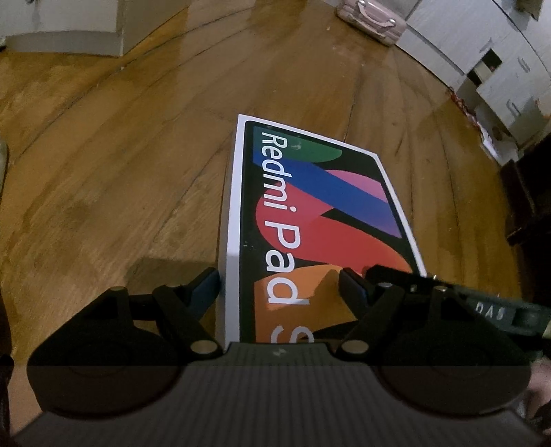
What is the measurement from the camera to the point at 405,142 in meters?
0.431

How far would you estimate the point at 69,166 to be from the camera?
0.183 m

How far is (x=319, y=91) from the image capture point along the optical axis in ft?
1.283

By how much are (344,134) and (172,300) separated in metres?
0.337

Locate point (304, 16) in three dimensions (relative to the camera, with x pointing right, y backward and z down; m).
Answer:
(0.079, -0.631, -0.648)

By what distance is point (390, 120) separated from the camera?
44.6 cm

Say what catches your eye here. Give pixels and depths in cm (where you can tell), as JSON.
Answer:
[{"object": "pink suitcase", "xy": [371, 19], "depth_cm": 68.1}, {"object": "white Redmi Pad box", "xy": [320, 213]}]

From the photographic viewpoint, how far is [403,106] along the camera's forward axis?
1.716 feet

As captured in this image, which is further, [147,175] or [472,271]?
[472,271]

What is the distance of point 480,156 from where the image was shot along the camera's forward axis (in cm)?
67.3

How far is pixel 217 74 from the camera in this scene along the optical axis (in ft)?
1.042

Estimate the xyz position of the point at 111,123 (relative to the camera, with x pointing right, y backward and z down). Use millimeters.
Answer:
(-184, -221, -103)

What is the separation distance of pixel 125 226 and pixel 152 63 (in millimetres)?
254

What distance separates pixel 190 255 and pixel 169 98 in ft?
0.651

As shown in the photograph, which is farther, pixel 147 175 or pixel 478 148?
pixel 478 148

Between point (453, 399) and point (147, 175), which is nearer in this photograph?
point (453, 399)

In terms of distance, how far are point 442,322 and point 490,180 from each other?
0.855 m

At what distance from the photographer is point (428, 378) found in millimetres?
42
